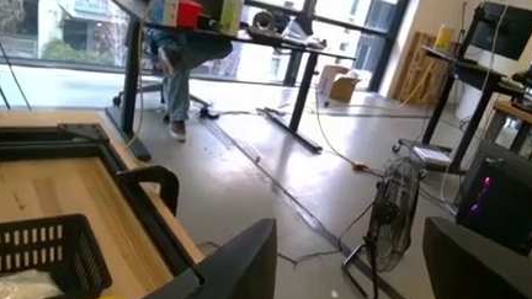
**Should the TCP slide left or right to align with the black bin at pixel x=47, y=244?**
left

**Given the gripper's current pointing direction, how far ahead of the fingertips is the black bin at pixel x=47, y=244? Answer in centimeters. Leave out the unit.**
23.8

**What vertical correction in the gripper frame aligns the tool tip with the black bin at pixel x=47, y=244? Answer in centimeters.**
15.6 down

